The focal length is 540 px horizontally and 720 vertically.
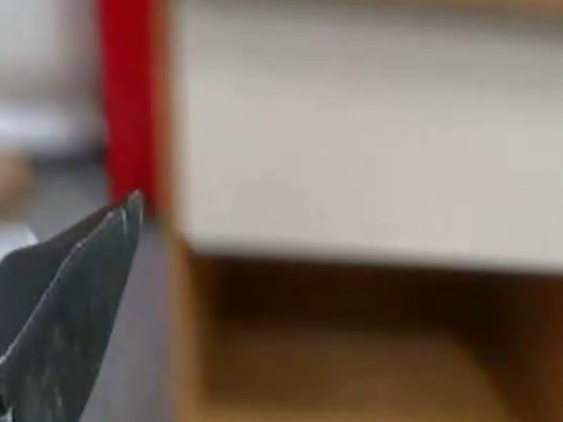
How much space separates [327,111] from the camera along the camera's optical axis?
0.348 metres

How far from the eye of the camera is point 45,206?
3.120ft

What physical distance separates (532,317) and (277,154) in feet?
1.287

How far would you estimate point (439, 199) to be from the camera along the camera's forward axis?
0.374 metres

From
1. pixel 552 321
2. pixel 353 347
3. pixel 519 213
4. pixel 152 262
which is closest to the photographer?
pixel 519 213

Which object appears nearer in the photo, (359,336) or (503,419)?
(503,419)

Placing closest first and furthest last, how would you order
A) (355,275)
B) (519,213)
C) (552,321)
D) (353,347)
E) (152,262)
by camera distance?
(519,213) → (552,321) → (353,347) → (355,275) → (152,262)

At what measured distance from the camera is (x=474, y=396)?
598 millimetres

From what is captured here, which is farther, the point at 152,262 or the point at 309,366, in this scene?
the point at 152,262

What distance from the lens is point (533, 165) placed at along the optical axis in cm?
36.2

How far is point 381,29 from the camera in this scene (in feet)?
1.071

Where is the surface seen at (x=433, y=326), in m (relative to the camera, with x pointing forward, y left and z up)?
(0.677, -0.195, -0.111)

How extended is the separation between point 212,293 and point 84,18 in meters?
0.514

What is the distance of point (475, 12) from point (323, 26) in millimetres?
93

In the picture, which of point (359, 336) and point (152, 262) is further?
point (152, 262)

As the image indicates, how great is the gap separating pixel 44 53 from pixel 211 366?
558 mm

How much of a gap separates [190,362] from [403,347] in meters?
0.295

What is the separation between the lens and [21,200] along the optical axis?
95.5 cm

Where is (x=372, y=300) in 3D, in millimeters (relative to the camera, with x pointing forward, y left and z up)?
(710, -121, -89)

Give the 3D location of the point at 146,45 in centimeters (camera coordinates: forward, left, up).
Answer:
(80.7, 19.9, 18.5)

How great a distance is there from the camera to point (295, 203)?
14.83 inches

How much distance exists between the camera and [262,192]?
374 millimetres

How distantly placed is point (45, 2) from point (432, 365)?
736mm
